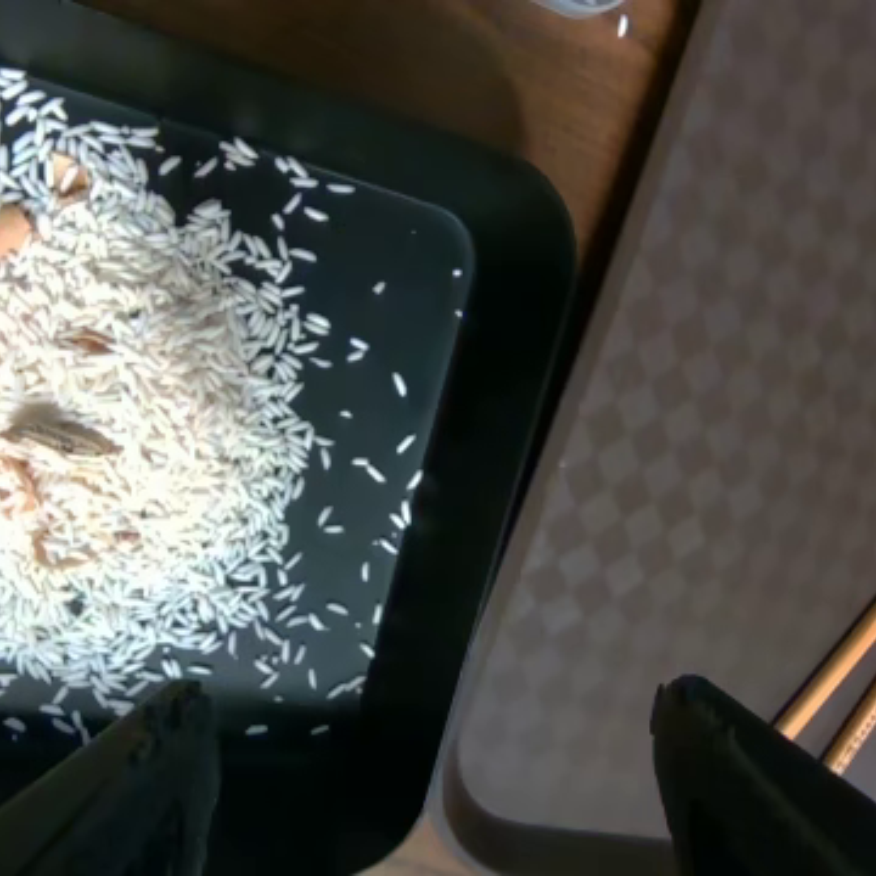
would 9 centimeters of forward travel leave the gripper short of the black tray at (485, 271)
Yes.
Is the rice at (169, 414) beyond where the jaws end up after a 5 centimeters advance along their pointing direction?
Yes.
aligned with the black tray within 5 centimeters?
Yes.
Measure the sideways offset of the rice from the jaws. (in cm)
6.6 centimeters to the left.
